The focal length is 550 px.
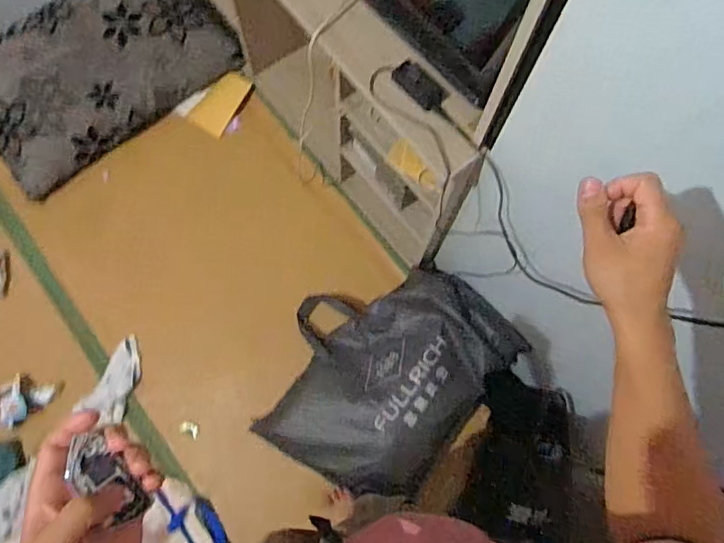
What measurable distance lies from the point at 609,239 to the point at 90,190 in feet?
5.716

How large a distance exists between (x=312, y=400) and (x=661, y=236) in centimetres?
125.0

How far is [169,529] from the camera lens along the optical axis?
1436 mm

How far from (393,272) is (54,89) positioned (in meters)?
1.161

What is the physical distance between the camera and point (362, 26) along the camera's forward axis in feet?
3.402

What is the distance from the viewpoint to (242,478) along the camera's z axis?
1.528m

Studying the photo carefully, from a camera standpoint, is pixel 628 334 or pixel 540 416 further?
pixel 540 416

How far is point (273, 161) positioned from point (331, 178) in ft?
0.735

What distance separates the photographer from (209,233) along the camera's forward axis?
1.899 m

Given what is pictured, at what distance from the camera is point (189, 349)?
1624 mm

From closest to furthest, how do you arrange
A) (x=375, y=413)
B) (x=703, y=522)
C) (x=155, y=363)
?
(x=703, y=522) < (x=375, y=413) < (x=155, y=363)

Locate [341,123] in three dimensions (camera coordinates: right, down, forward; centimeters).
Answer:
(-5.2, -37.7, 139.8)

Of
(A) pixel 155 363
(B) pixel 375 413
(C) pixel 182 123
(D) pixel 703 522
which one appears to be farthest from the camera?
(C) pixel 182 123

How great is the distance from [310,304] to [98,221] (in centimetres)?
80.3

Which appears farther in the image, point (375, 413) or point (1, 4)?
point (1, 4)

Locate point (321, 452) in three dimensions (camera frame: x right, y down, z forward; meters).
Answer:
(-0.111, 0.501, 1.517)

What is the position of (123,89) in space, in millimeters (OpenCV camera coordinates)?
(-742, -566, 1707)

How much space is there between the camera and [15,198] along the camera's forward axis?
1.696 m

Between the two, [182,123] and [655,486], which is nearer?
[655,486]

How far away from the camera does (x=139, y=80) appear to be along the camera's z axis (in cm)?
172.0

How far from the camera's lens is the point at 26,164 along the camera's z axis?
1681 millimetres

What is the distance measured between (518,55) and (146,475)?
0.672m

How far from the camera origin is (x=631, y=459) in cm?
47.3
